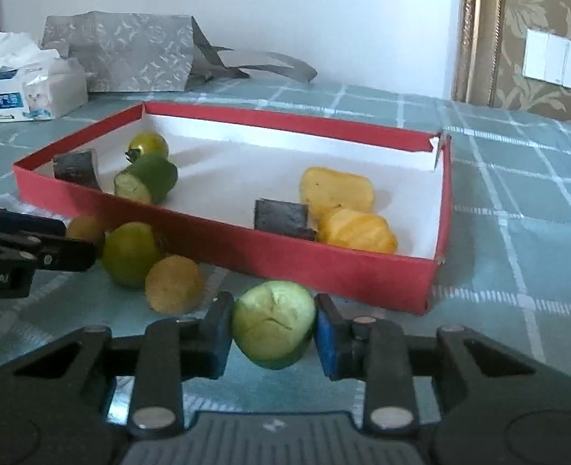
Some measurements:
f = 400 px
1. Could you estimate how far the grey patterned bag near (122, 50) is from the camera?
Depth: 55.0 centimeters.
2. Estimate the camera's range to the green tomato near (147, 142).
It's roughly 32.0 centimeters from the lens.
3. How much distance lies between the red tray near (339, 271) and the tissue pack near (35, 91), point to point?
50.0 centimeters or so.
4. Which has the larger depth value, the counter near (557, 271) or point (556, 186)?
Point (556, 186) is farther.
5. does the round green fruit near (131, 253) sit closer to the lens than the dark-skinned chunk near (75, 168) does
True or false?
True
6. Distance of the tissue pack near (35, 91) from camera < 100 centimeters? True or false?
True
